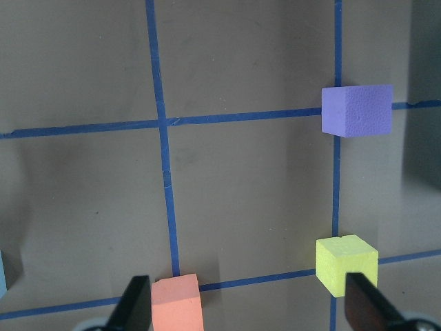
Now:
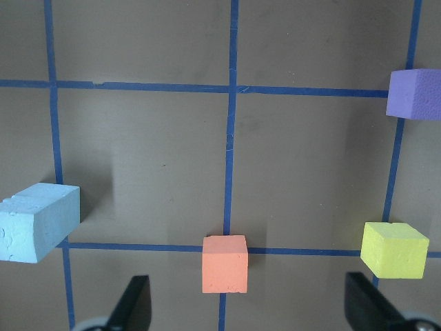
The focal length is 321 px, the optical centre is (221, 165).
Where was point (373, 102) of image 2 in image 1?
[308, 121]
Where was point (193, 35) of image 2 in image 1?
[111, 69]
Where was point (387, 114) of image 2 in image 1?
[323, 131]
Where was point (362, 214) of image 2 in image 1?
[312, 232]
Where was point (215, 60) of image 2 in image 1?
[139, 94]
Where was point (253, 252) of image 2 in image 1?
[208, 288]
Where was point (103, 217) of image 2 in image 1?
[34, 279]
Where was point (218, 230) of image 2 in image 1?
[166, 273]
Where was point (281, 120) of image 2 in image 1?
[218, 149]
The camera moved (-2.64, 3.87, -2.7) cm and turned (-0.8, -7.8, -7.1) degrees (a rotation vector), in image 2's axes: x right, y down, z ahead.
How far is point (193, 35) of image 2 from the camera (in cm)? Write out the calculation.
Match in image 1: (111, 69)
Lens distortion: small
Without the rotation = (111, 69) rotated by (0.8, 7.8, 7.1) degrees = (170, 58)
Shift in x = 170 - 193 = -23 px
Pixels from centre = 170 - 221 = -51 px
Depth = (focal length * move right - pixels from centre * move ahead) / shift = (321 * (-2.64) - (-51) * (-2.7)) / (-23) = (-847.44 - 137.7) / (-23) = -985.14 / (-23) = 42.8 cm
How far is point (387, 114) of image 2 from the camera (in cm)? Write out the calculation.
Match in image 1: (323, 131)
Lens distortion: small
Without the rotation = (323, 131) rotated by (0.8, 7.8, 7.1) degrees = (378, 141)
Shift in y = 141 - 114 = 27 px
Pixels from centre = 141 - 165 = -24 px
Depth = (focal length * move down - pixels from centre * move ahead) / shift = (321 * 3.87 - (-24) * (-2.7)) / 27 = (1242.27 - 64.8) / 27 = 1177.47 / 27 = 43.6 cm
